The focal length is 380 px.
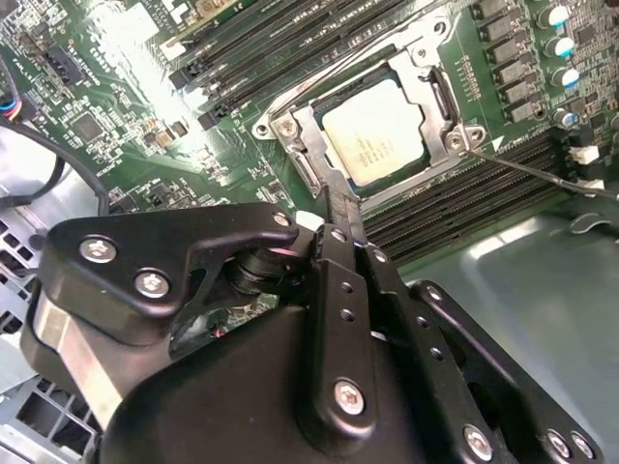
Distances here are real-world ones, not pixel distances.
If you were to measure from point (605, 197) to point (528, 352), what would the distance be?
107 millimetres

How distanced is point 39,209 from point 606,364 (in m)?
0.294

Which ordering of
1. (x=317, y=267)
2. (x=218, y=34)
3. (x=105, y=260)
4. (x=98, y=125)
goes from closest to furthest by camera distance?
(x=105, y=260), (x=317, y=267), (x=218, y=34), (x=98, y=125)

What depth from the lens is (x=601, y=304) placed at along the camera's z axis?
16.7 centimetres

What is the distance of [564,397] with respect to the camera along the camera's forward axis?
0.476 feet

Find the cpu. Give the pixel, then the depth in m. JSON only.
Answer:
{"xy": [372, 131], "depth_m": 0.188}

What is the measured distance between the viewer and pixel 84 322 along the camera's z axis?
68 millimetres

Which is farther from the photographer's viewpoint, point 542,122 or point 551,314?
point 542,122

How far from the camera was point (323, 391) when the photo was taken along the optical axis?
0.062 meters

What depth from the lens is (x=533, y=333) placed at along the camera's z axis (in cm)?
17.2

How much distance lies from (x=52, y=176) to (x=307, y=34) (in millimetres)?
152

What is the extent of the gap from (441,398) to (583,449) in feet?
0.122

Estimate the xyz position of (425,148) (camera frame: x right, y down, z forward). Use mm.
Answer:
(59, -41, 194)

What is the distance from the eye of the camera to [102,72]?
0.584 feet

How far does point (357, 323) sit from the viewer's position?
0.271 ft

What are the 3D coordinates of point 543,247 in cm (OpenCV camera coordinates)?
(12.9, 1.0, 20.8)

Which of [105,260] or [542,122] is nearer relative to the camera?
[105,260]

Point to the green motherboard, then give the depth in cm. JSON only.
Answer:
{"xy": [126, 96], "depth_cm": 18.4}

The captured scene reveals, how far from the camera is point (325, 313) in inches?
3.17
